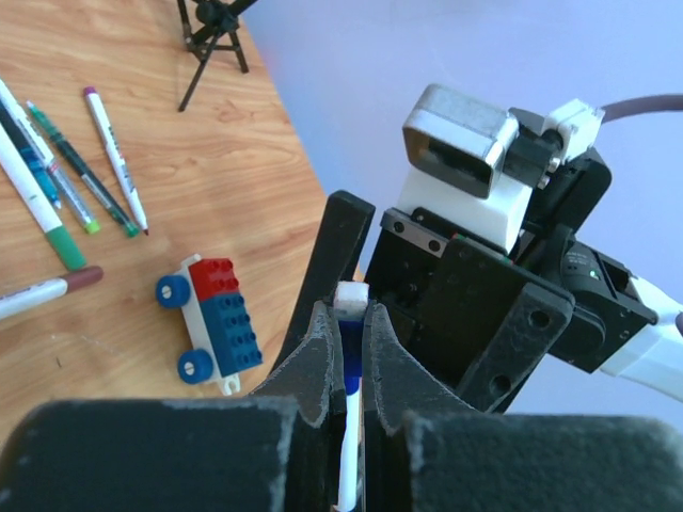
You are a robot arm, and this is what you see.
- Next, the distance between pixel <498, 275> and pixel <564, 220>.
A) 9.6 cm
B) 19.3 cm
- A)
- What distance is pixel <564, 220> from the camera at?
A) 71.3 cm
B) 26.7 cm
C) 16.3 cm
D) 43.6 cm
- B)
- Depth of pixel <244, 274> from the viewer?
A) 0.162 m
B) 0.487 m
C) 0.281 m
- B)
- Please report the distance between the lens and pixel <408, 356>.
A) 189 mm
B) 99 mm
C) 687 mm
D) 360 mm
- B)
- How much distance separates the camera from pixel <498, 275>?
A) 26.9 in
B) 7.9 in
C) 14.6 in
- B)
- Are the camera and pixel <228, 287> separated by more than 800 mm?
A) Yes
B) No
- B)
